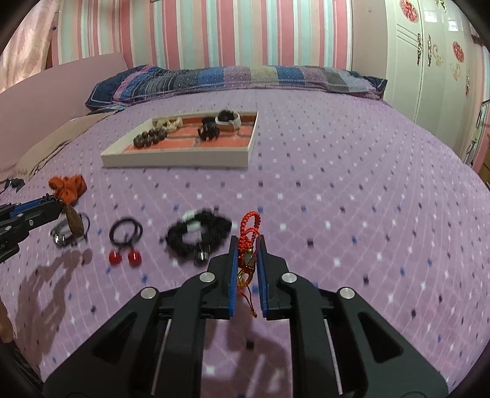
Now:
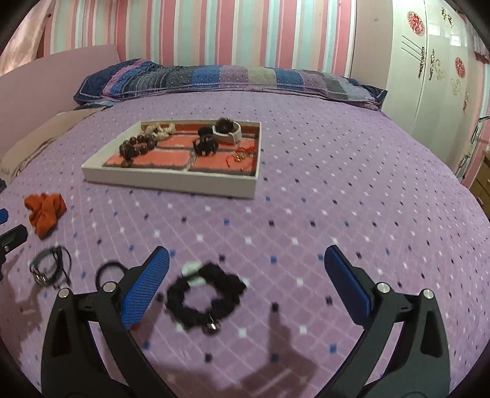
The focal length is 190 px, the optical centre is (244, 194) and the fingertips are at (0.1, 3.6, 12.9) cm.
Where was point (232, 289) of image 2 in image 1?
[219, 225]
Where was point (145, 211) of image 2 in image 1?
[156, 182]
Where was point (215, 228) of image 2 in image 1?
[212, 189]
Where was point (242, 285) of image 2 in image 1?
[228, 222]
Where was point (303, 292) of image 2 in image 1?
[286, 235]
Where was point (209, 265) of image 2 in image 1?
[203, 211]
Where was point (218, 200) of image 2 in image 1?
[217, 171]
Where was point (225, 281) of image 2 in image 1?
[215, 220]
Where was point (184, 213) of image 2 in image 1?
[188, 180]
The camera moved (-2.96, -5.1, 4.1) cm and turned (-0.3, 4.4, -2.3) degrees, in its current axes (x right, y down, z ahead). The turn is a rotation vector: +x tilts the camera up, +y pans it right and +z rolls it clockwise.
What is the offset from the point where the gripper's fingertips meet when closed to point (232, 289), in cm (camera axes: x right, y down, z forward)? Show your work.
Match in image 1: (219, 225)
Lens distortion: too large to triangulate
Estimated depth ≈ 14.1 cm
Right of the camera ≈ -1.0 cm
Down from the camera ≈ 7.7 cm
From the fingertips = (right, down, depth) - fingertips = (-1.0, 7.7, 14.1) - (0.1, 3.6, 12.9) = (-1.1, 4.1, 1.2) cm
Between the fingers? no
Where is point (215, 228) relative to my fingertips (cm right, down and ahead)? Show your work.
Match in image 1: (212, 189)
Lens distortion: small
With the camera's turn undone = (212, 189) rotated by (0.3, -4.4, 2.3) degrees = (197, 186)
Disparity in y = 186 - 228 = -42 px
Pixels from centre = 186 - 194 = -8 px
Depth = (focal length * move down - pixels from centre * move ahead) / disparity = (190 * (-5.1) - (-8) * 4.1) / (-42) = (-969 - (-32.8)) / (-42) = -936.2 / (-42) = 22.3 cm
Right of the camera = (x - centre x) * depth / focal length = (215 - 244) * 22.3 / 190 = -3.4 cm
Down from the camera = (y - centre y) * depth / focal length = (228 - 194) * 22.3 / 190 = 4.0 cm
From the fingertips = (right, down, depth) - fingertips = (-3.4, 4.0, 22.3) - (0.1, 3.6, 12.9) = (-3.5, 0.4, 9.4) cm
Between the fingers? no
